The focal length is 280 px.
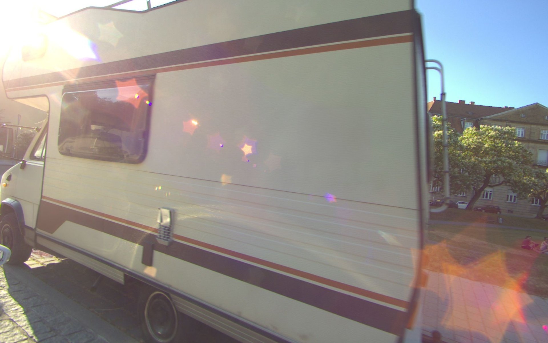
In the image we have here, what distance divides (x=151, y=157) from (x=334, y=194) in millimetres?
1405

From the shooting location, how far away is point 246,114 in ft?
5.15

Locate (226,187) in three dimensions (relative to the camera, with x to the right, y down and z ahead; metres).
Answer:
(-0.28, 0.05, 1.63)

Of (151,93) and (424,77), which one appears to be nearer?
(424,77)

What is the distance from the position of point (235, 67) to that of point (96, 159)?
1.59m

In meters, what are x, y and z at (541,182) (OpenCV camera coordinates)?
(30.04, 0.33, 31.72)

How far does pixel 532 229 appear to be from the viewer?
31.9m

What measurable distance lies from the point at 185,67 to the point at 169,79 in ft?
0.53

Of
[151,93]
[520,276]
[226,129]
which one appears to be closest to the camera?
[226,129]

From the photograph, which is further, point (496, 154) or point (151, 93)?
point (496, 154)

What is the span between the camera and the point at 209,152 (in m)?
1.79

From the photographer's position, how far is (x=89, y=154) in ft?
7.93

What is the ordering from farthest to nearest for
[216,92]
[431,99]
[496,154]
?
1. [496,154]
2. [216,92]
3. [431,99]

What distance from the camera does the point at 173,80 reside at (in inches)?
78.2

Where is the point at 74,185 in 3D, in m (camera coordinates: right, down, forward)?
(-1.84, 0.06, 2.57)

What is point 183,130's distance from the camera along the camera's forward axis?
6.38ft

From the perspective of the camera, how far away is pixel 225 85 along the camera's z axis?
1783 millimetres

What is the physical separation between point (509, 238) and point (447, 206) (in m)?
23.6

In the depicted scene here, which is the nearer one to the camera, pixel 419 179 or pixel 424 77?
pixel 419 179

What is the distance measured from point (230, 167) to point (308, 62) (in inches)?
28.0

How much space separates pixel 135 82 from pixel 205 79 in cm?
65

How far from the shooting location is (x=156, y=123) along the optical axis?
2.05 m

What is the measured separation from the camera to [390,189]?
1158 millimetres
